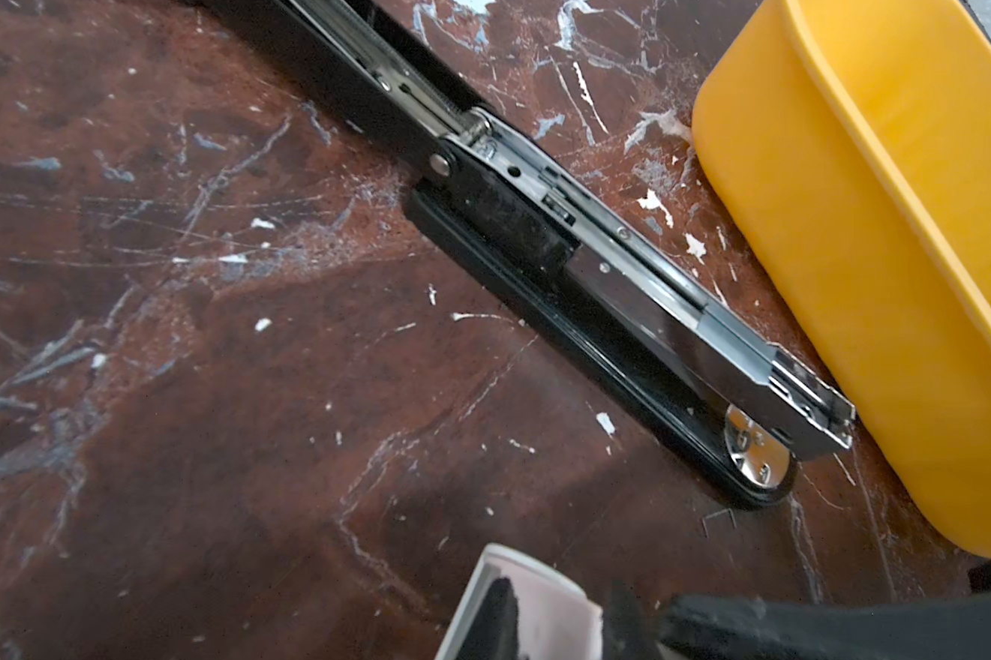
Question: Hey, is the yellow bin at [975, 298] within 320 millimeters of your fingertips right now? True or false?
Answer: True

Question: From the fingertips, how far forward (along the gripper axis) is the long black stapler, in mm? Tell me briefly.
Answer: That'd be 63 millimeters.

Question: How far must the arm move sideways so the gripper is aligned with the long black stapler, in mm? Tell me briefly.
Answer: That's 52 millimeters right.

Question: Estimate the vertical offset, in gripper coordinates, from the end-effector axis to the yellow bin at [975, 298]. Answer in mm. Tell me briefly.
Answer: The gripper should go 26 millimeters up.

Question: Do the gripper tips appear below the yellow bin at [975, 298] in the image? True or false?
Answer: True.

